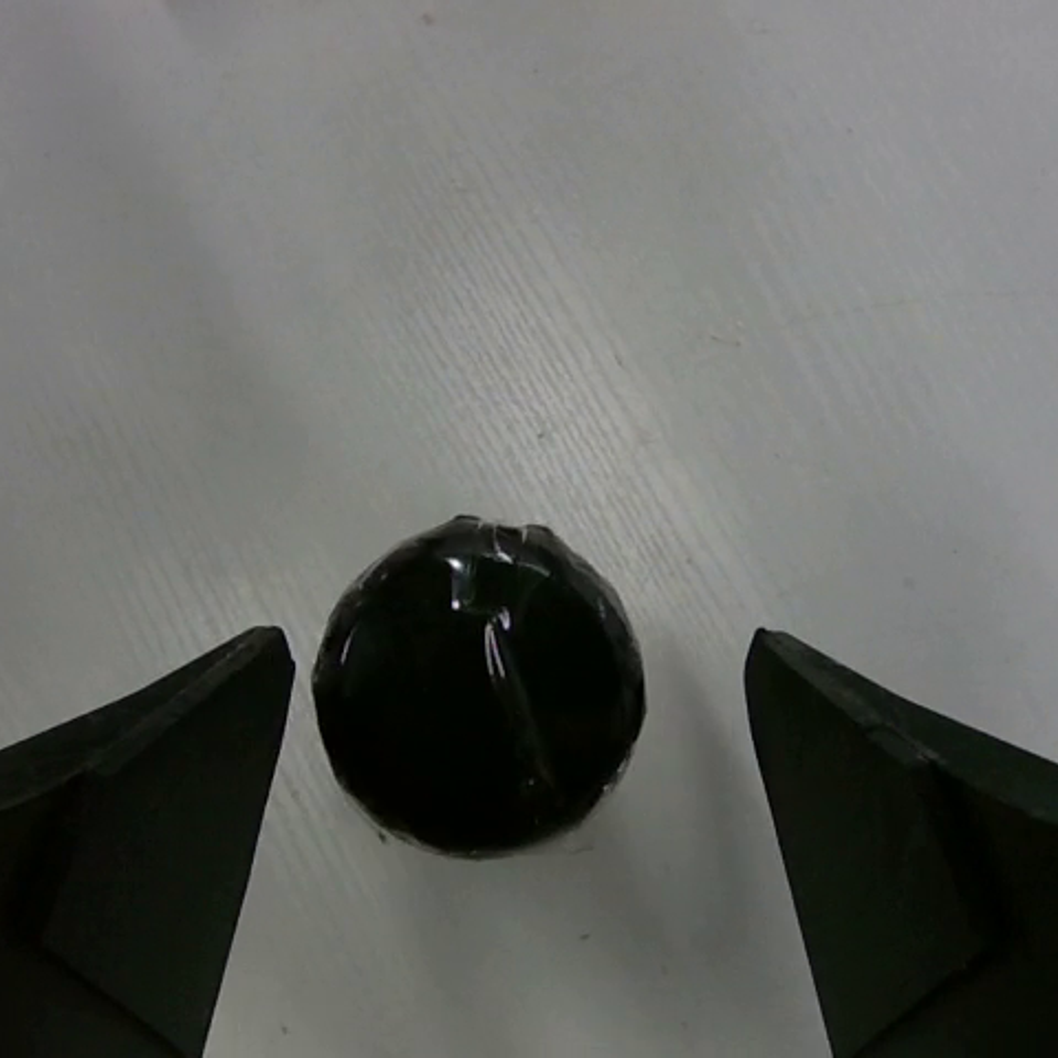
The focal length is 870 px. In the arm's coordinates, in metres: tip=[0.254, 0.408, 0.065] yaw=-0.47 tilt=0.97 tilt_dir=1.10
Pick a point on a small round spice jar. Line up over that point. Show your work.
Small round spice jar: at (477, 684)
Where the gripper would land: (513, 647)
Gap right in the image: about -0.004 m
Gap up in the image: about -0.003 m
Image right, in the arm's axes = (cos(yaw), sin(yaw)) = (cos(-0.47), sin(-0.47)) = (0.892, -0.453)
Image up, in the arm's axes = (-sin(yaw), cos(yaw)) = (0.453, 0.892)
Move = gap right * image right + gap up * image up = -0.004 * (0.892, -0.453) + (-0.003) * (0.453, 0.892) = (-0.005, -0.001) m
Goal = tip + move = (0.254, 0.408) + (-0.005, -0.001) = (0.249, 0.407) m
Length of the move = sqrt((-0.005)^2 + (-0.001)^2) = 0.005 m
Lined up before moving (within 0.02 m)? 0.005 < 0.02, so yes
